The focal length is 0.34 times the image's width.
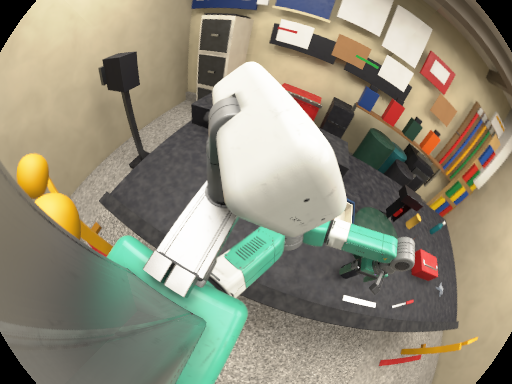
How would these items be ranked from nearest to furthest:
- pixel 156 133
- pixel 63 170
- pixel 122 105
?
1. pixel 63 170
2. pixel 122 105
3. pixel 156 133

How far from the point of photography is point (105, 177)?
5.492 feet

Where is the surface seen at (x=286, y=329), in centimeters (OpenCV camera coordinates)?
(26.4, 118.9, 118.0)

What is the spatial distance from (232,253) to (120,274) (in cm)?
27.9

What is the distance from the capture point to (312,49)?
1.645 metres

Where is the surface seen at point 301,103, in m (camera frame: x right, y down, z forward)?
(0.540, -1.051, 1.858)

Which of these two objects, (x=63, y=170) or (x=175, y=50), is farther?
(x=175, y=50)

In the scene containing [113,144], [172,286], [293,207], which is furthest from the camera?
[113,144]

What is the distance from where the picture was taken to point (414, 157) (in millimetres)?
1737

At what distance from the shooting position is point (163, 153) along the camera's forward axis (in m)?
1.052

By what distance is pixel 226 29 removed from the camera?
1.440 metres

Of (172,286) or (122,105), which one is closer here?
(172,286)

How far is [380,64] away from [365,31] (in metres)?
0.491

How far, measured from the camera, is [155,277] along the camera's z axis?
0.437 feet

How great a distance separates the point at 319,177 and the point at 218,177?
116 millimetres

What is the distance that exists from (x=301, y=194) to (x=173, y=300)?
157 mm

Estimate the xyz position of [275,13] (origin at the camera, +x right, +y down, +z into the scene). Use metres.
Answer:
(0.263, -2.406, 1.480)

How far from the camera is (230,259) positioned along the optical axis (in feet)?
1.130

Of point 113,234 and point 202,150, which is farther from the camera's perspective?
point 113,234

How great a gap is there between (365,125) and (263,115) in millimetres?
2867

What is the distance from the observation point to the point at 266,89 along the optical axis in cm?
11.3

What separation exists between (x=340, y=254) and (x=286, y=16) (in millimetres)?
2754

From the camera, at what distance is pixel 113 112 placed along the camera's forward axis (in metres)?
1.633
